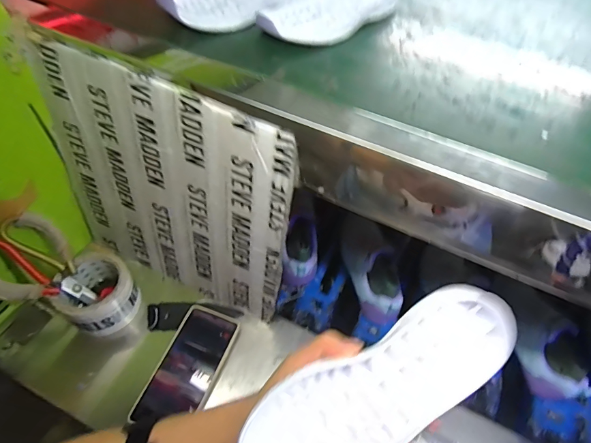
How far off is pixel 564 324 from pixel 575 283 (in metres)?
0.247

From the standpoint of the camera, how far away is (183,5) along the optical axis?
47.7 centimetres

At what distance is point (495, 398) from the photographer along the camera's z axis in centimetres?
55.8

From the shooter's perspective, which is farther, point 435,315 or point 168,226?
point 168,226

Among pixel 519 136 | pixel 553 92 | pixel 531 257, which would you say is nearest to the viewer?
pixel 519 136

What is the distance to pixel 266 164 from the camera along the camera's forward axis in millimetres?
385

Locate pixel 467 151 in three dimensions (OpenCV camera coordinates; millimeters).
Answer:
(149, -60, 324)

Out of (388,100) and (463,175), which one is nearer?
(463,175)

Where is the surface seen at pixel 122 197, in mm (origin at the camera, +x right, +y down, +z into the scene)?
(-241, -33, 548)

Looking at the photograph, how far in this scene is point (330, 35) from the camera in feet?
1.486

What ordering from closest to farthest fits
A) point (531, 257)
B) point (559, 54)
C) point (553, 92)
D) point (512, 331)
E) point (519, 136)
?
point (512, 331) < point (519, 136) < point (553, 92) < point (559, 54) < point (531, 257)

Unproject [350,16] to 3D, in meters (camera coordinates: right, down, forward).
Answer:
(0.069, -0.258, 0.477)

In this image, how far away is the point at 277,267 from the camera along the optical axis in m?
0.486

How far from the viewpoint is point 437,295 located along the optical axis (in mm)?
290

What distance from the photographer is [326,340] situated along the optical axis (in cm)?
30.2

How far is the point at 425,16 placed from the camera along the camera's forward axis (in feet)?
1.654

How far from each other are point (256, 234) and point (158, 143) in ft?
0.501

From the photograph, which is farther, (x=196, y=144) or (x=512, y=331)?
(x=196, y=144)

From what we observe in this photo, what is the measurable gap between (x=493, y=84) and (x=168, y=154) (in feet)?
1.224

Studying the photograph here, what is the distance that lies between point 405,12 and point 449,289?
400mm

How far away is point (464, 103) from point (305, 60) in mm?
178

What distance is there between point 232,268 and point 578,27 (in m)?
0.579

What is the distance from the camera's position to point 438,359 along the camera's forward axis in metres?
0.281
